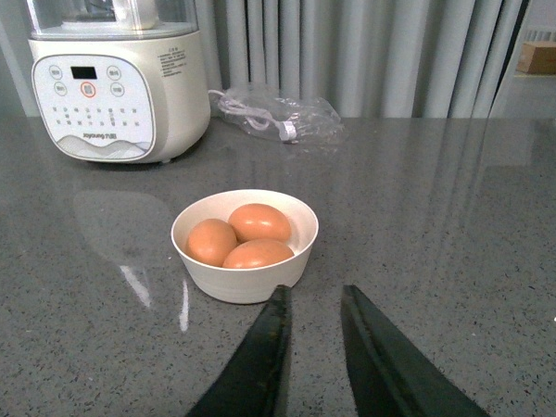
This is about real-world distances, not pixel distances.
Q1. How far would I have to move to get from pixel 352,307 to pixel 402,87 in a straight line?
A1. 69.8 centimeters.

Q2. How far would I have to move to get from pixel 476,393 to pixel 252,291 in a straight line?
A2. 15.6 centimeters.

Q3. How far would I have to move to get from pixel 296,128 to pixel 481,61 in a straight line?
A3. 37.5 centimeters.

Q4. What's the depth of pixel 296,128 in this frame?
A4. 58.4 centimeters.

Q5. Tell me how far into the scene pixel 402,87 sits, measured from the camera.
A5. 70.0 centimeters.

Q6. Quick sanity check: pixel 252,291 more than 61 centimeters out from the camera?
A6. Nope.

